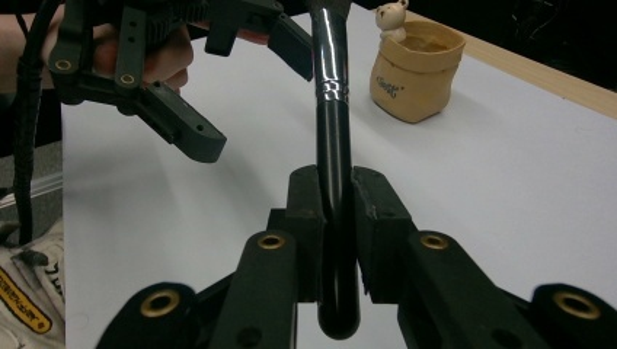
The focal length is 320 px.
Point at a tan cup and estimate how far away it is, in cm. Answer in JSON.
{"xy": [416, 61], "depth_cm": 27.8}
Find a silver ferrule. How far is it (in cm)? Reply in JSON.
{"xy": [328, 21], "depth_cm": 10.6}
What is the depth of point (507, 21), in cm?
144.7
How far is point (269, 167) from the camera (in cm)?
28.9
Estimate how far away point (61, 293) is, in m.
0.271
